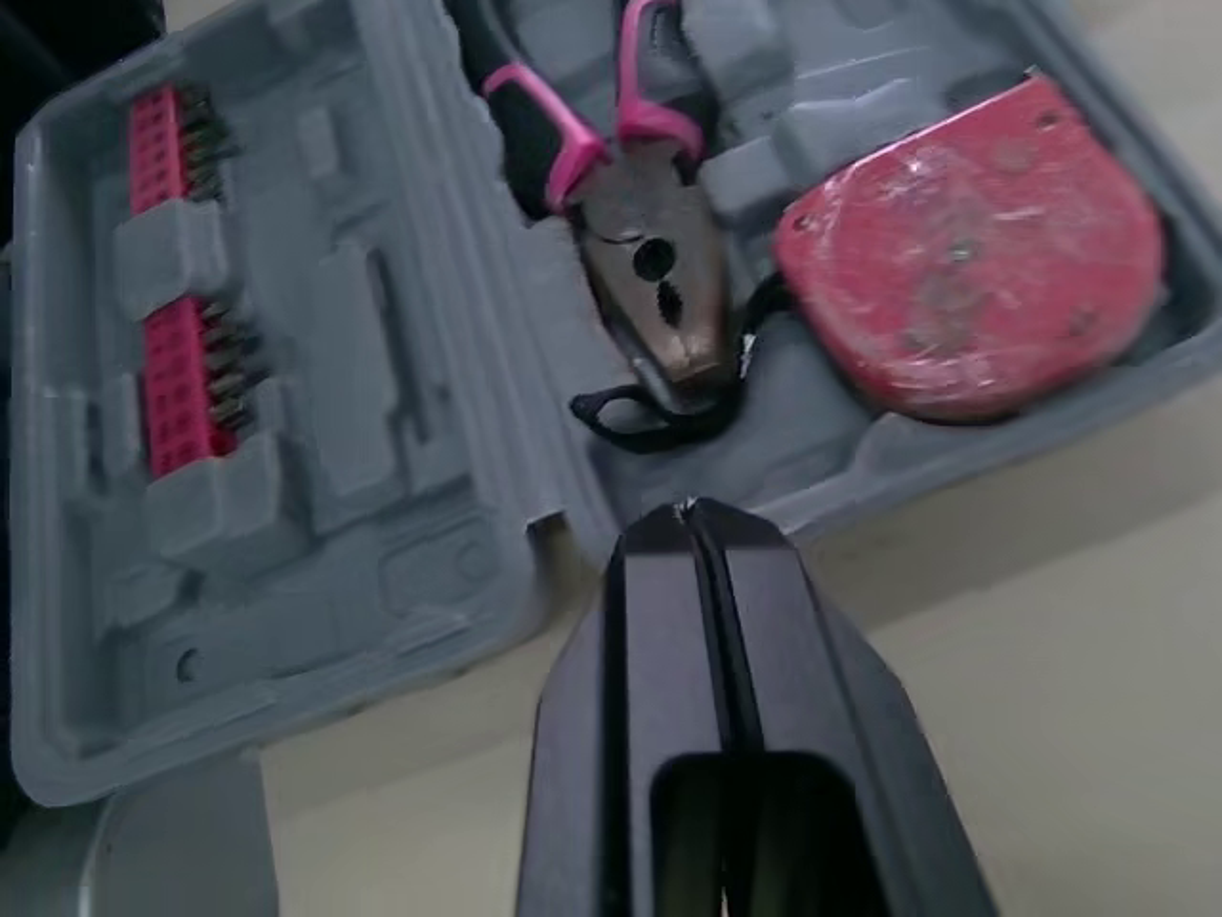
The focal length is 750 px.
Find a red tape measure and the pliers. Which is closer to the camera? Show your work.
Red tape measure: at (974, 239), depth ~ 12.3 cm
Pliers: at (659, 287), depth ~ 14.9 cm
Comparison: 12.3 < 14.9
Closer: red tape measure
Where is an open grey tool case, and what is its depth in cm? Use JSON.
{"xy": [363, 402], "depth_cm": 16.3}
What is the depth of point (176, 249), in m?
0.18
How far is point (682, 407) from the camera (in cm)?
14.3
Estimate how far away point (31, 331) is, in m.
0.18
